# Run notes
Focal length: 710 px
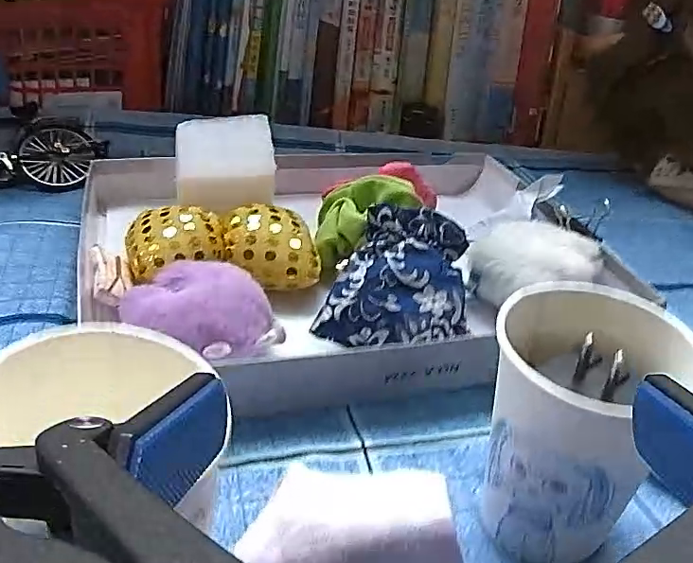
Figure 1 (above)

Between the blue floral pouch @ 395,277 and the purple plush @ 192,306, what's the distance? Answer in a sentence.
The 3D distance between the blue floral pouch @ 395,277 and the purple plush @ 192,306 comes to 0.100 metres.
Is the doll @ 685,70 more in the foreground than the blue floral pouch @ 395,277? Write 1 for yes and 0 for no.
0
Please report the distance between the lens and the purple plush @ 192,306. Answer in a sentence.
The purple plush @ 192,306 is at a depth of 0.318 metres.
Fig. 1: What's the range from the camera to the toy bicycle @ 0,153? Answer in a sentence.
Relative to the camera, the toy bicycle @ 0,153 sits at a depth of 0.476 metres.
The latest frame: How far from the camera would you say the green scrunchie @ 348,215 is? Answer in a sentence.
The green scrunchie @ 348,215 has a depth from the camera of 0.395 metres.
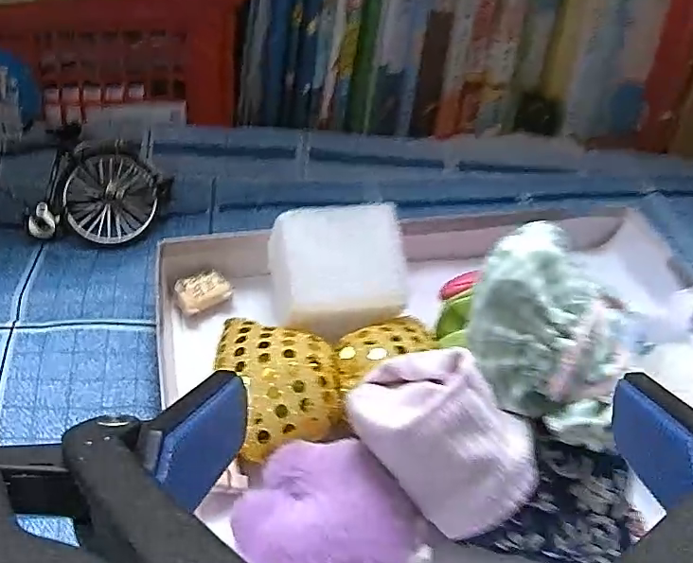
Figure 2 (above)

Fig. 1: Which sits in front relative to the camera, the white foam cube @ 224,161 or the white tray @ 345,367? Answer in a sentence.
Depth-wise, of the white foam cube @ 224,161 and the white tray @ 345,367, the nearer is the white tray.
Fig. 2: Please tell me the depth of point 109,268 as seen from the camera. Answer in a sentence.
The distance from the camera to point 109,268 comes out to 0.395 metres.
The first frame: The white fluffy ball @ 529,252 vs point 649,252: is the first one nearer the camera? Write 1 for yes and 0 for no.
1
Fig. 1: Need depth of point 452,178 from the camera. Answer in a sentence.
Seen from the camera, point 452,178 lies at a depth of 0.535 metres.
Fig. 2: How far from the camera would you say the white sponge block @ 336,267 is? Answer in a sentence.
The distance from the camera to the white sponge block @ 336,267 comes out to 0.335 metres.
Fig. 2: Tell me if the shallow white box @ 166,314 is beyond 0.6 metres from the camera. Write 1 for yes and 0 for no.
0
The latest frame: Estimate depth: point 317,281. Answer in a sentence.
Looking through the camera, point 317,281 is about 0.332 metres away.
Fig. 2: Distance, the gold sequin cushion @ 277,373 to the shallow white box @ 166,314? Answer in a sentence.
The Euclidean distance from the gold sequin cushion @ 277,373 to the shallow white box @ 166,314 measures 0.081 metres.
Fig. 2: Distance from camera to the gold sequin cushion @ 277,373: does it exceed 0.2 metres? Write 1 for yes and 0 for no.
1
